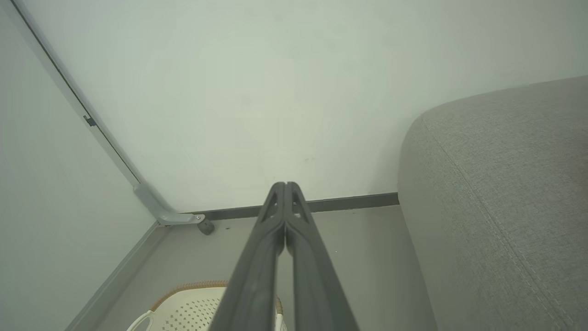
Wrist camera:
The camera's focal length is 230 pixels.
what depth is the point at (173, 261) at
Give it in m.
0.781m

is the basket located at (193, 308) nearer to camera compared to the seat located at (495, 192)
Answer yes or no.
no

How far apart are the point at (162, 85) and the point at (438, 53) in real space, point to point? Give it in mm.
671mm

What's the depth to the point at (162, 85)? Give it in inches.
23.6in

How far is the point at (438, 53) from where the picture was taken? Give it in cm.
44.3cm

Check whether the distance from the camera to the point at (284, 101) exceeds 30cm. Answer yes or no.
yes

